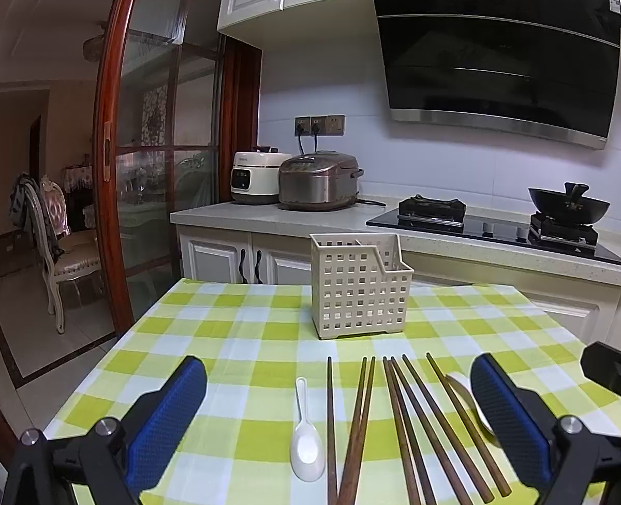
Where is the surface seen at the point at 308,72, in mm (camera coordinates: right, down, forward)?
(-26, -884, 1397)

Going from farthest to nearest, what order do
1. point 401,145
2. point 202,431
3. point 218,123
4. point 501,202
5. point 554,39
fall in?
1. point 218,123
2. point 401,145
3. point 501,202
4. point 554,39
5. point 202,431

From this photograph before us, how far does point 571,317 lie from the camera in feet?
2.000

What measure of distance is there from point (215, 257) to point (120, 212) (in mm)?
451

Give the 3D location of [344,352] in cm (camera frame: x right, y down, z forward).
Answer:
(4.8, 14.4, 44.2)

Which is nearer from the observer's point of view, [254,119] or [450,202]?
[450,202]

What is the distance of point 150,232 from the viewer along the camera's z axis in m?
1.279

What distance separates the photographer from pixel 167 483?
21.3 centimetres

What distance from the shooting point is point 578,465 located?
0.041m

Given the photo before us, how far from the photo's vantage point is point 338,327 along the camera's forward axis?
47.5 cm

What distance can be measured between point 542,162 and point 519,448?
135.7 cm

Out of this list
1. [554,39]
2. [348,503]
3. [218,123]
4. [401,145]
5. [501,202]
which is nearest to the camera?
[348,503]

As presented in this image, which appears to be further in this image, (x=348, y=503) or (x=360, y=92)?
(x=360, y=92)

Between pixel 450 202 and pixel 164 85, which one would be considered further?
pixel 164 85

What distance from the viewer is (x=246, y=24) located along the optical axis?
44.72 inches

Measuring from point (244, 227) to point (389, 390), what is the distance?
76.9cm

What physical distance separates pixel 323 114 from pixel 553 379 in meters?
1.401

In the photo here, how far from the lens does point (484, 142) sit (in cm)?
111.0

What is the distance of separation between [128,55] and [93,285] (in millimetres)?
2138

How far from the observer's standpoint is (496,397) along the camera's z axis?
83 mm

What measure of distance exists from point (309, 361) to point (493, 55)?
112.5 cm

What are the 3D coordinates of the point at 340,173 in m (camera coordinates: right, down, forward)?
(0.107, -0.288, 1.133)

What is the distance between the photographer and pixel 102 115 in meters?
0.919
